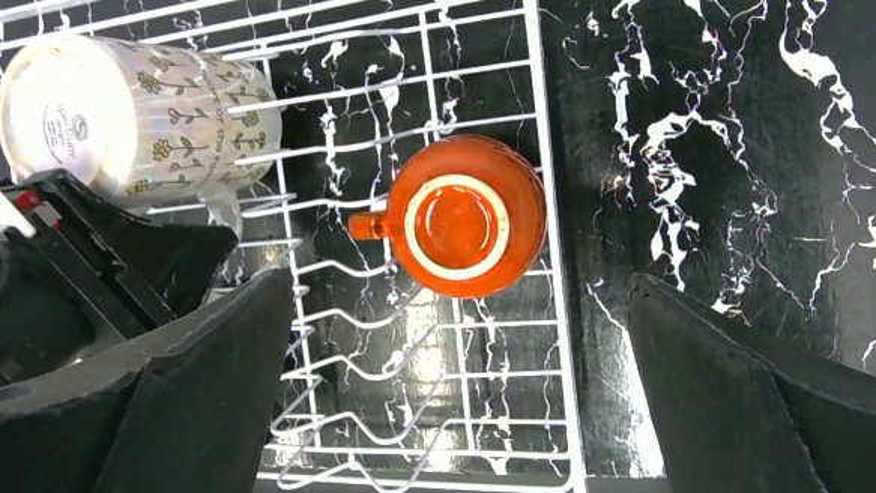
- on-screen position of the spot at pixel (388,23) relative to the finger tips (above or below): above
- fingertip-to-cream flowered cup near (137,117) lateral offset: 151 millimeters left
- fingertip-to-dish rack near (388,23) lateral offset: 45 millimeters left
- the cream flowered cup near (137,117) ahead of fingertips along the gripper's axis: 130 millimeters
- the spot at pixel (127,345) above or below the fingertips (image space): below
